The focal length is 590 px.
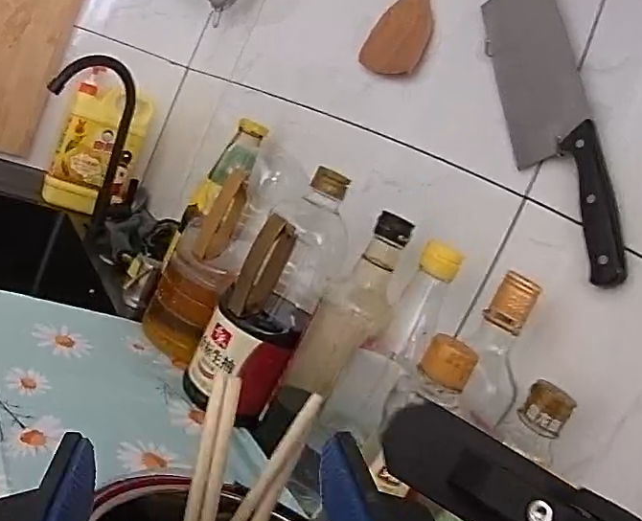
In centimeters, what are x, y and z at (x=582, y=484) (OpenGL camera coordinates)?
(18.8, -14.8, -36.4)

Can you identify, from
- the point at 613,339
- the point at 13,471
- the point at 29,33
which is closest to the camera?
the point at 13,471

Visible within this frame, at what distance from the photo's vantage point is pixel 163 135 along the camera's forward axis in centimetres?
107.8

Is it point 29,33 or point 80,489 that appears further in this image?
point 29,33

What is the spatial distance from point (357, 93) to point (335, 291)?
26.4 cm

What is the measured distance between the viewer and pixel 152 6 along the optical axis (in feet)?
3.214

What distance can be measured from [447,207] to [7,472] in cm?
41.6

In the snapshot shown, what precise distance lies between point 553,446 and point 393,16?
46.8 centimetres

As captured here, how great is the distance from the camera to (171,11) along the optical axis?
1.002 metres

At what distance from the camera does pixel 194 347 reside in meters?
0.621

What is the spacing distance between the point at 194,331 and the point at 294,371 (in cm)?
15.0

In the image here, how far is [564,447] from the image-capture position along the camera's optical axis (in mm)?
383

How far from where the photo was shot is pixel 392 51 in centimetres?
61.0

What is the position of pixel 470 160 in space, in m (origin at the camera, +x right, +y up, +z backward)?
(0.135, 0.089, -0.513)

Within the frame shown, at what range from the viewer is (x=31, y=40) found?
2.858 feet

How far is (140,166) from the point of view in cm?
107.1

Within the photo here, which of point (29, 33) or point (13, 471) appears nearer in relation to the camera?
point (13, 471)

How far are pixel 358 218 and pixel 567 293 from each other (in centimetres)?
25.2

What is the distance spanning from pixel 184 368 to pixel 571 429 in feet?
1.312

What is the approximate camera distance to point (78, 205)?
3.160 ft

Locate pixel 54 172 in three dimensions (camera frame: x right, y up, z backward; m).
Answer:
(-0.459, 0.160, -0.950)

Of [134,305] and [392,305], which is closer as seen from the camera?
[392,305]

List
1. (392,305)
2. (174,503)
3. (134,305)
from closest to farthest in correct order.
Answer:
1. (174,503)
2. (392,305)
3. (134,305)
